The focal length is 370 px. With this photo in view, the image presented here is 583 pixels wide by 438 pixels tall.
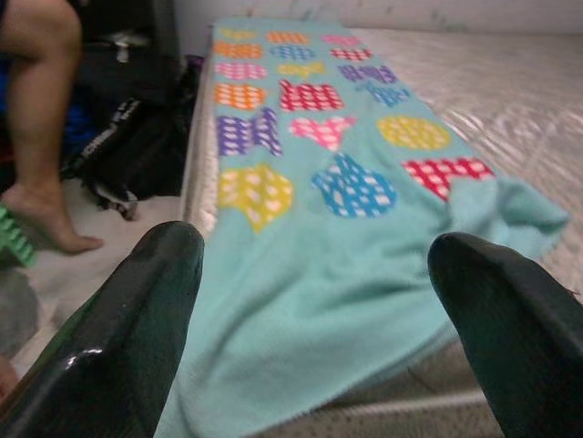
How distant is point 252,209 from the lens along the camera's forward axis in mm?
438

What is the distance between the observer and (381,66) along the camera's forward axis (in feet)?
3.308

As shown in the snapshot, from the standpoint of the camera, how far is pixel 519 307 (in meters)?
0.066

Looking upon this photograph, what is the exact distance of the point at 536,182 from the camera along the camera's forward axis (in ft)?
1.872

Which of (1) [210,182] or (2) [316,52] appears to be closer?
(1) [210,182]

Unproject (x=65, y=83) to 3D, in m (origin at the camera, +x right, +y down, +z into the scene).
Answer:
(-0.507, -0.294, 0.818)

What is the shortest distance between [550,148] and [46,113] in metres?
1.035

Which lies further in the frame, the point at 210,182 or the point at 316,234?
the point at 210,182

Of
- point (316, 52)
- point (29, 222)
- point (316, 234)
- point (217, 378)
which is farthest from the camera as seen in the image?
point (316, 52)

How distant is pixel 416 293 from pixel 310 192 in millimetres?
188

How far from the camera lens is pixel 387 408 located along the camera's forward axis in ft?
1.109

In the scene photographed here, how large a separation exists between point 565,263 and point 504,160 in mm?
257

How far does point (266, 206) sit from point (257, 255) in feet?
0.296

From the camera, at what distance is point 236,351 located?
0.992 feet

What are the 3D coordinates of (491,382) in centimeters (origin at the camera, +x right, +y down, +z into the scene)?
(4.0, 3.4, 7.5)

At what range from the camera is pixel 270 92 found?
77.7 cm

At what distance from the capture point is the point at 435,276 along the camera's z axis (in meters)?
0.101

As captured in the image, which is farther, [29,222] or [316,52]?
[316,52]

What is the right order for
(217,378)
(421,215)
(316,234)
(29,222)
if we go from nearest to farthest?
(217,378)
(316,234)
(421,215)
(29,222)

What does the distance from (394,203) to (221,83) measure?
501 mm

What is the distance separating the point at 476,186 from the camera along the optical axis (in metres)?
0.432

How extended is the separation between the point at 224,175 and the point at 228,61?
1.818ft

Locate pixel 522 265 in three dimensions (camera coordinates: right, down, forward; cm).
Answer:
(4.7, 1.0, 7.5)
